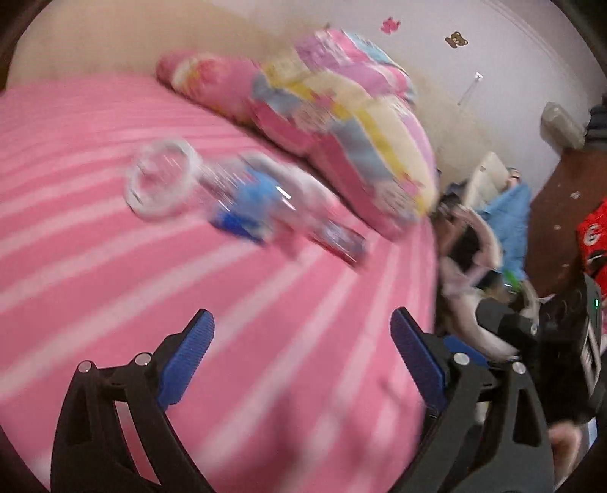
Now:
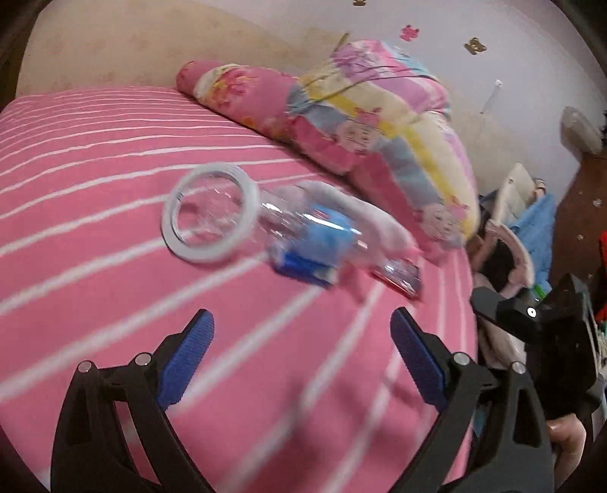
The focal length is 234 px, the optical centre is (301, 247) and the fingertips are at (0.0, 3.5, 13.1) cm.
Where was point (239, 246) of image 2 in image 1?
[182, 204]
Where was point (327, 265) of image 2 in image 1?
[258, 221]
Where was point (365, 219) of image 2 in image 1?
[291, 181]
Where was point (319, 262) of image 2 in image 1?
[251, 219]
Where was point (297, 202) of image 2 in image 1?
[234, 168]
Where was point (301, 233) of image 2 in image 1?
[234, 194]
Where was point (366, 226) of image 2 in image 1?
[293, 189]
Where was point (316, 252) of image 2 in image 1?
[248, 210]
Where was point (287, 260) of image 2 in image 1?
[223, 217]
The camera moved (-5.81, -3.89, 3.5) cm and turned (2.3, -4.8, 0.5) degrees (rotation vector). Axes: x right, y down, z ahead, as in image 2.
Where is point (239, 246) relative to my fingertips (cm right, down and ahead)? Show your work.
Match in image 1: (182, 204)
Lens distortion: too large to triangulate
Depth ≈ 25.3 cm
Right of the camera ≈ -6.9 cm
Down from the camera ≈ 0.0 cm
Offset = (right, down, depth) - fingertips = (-6.9, 0.0, 25.3) - (0.0, 3.5, 13.1) = (-6.9, -3.5, 12.2) cm
Would closing now pinch that exact spot? no
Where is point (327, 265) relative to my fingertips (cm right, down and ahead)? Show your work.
Match in image 1: (258, 221)
Lens distortion: small
Without the rotation = (258, 221) rotated by (-2.3, 4.8, -0.5) degrees = (278, 231)
Shift in x = 278 - 327 = -49 px
Pixels from centre = 278 - 301 = -23 px
Depth = (focal length × move right - pixels from centre × move ahead) / shift = (234 × (-5.81) - (-23) × 3.5) / (-49) = (-1359.54 - (-80.5)) / (-49) = -1279.04 / (-49) = 26.1 cm
Right of the camera = (x - centre x) × depth / focal length = (327 - 301) × 26.1 / 234 = 2.9 cm
Down from the camera = (y - centre y) × depth / focal length = (265 - 247) × 26.1 / 234 = 2.0 cm
Offset = (right, down, depth) - fingertips = (2.9, 2.0, 26.1) - (0.0, 3.5, 13.1) = (2.9, -1.5, 13.0) cm
Would closing now pinch that exact spot? no
